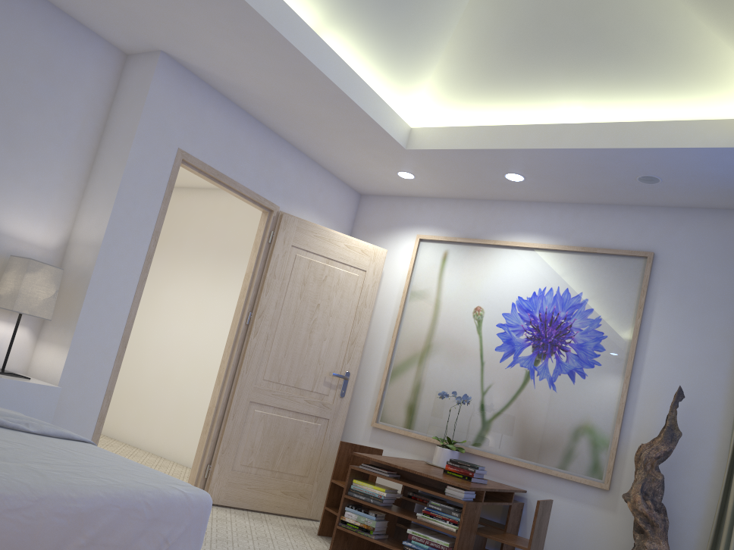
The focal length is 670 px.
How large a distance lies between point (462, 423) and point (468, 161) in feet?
5.63

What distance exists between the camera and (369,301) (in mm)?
4922

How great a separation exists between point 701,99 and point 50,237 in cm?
349

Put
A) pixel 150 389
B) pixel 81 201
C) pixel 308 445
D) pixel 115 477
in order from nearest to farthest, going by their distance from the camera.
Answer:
pixel 115 477, pixel 81 201, pixel 308 445, pixel 150 389

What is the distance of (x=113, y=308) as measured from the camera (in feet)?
12.1

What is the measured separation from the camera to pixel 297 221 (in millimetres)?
4703

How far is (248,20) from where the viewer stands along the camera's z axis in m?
3.25

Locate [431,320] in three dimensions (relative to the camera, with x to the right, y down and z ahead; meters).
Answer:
(0.46, 0.32, 4.81)

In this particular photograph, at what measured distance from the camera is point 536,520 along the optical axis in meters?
3.46

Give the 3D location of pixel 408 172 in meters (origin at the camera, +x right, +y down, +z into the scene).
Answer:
(0.29, -0.71, 4.71)

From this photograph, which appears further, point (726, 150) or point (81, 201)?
point (81, 201)

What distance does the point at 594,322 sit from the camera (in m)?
4.20

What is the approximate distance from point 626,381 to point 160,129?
308cm

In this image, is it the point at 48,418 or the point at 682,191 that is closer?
the point at 48,418

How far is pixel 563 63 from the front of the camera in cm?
368

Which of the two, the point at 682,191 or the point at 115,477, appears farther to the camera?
the point at 682,191

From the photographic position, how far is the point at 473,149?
13.3 feet

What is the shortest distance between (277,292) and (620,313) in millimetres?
2230

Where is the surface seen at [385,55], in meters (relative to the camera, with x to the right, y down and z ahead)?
(0.11, -1.26, 3.92)

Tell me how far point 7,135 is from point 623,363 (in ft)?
11.9

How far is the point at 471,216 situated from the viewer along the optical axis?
489 centimetres

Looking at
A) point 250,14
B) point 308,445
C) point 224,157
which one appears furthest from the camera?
point 308,445

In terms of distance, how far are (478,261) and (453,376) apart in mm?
826
